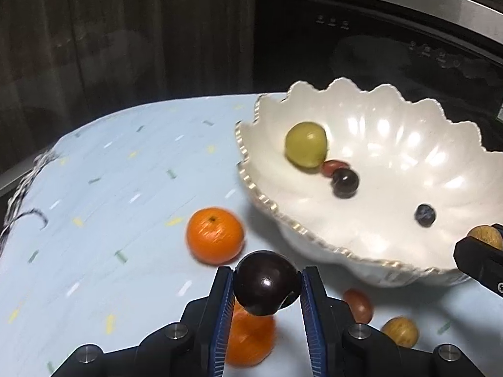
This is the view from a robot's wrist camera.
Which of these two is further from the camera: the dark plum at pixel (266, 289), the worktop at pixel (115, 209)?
The worktop is the more distant one.
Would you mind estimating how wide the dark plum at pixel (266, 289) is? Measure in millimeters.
I'd say 27 millimeters.
